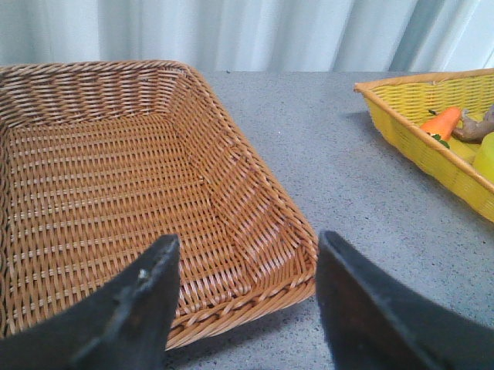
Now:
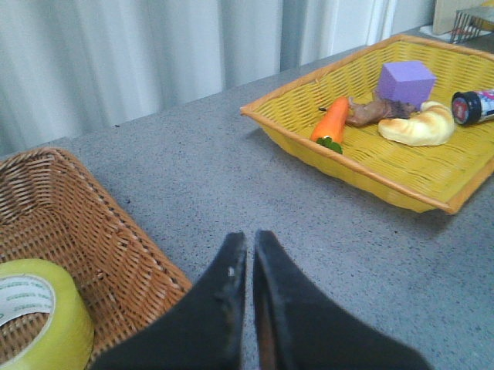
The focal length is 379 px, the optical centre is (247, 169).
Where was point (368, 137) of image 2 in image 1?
[470, 152]
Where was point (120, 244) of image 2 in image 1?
[231, 157]
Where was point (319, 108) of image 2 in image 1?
[428, 110]
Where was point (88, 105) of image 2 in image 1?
[208, 46]
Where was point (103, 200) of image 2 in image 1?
[222, 116]
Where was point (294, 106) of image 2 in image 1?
[405, 100]
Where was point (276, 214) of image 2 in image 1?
[365, 189]
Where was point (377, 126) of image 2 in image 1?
[481, 145]
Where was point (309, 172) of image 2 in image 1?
[404, 164]
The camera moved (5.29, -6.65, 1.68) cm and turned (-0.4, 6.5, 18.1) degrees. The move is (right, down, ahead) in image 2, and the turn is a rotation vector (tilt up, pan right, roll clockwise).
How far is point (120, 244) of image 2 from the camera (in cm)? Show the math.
Match in image 1: (231, 157)
Lens distortion: small
Without the rotation = (231, 157) rotated by (0.4, -6.5, -18.1) degrees = (185, 167)
Shift in y = 167 - 244 = -77 px
Pixels from centre = 167 - 169 = -2 px
Depth = (focal length * move down - pixels from centre * move ahead) / shift = (379 * (-6.65) - (-2) * 1.68) / (-77) = (-2520.35 - (-3.36)) / (-77) = -2516.99 / (-77) = 32.7 cm
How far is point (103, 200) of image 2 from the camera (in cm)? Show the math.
Match in image 1: (222, 116)
Lens distortion: small
Without the rotation = (222, 116) rotated by (0.4, -6.5, -18.1) degrees = (163, 130)
Shift in y = 130 - 200 = -70 px
Pixels from centre = 130 - 169 = -39 px
Depth = (focal length * move down - pixels from centre * move ahead) / shift = (379 * (-6.65) - (-39) * 1.68) / (-70) = (-2520.35 - (-65.52)) / (-70) = -2454.83 / (-70) = 35.1 cm
